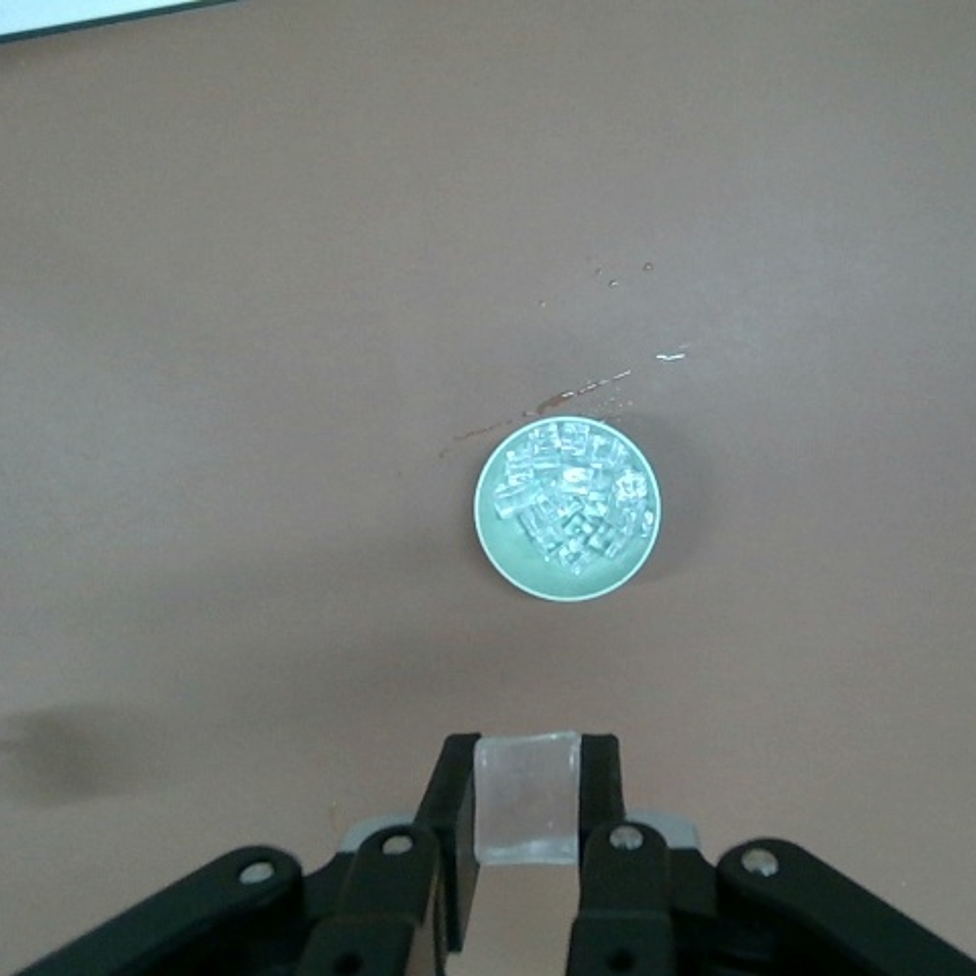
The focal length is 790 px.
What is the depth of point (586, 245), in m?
0.598
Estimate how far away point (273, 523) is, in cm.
62.5
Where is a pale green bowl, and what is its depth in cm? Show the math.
Location: (507, 547)
Edges: (502, 443), (633, 574)
Apparent size = sqrt((633 - 502)**2 + (574 - 443)**2) = 185 px
True size ~ 13.5 cm
Distance = focal length * true size / apparent size = 790 * 13.5 / 185 = 57.6 cm
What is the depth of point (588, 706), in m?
0.633
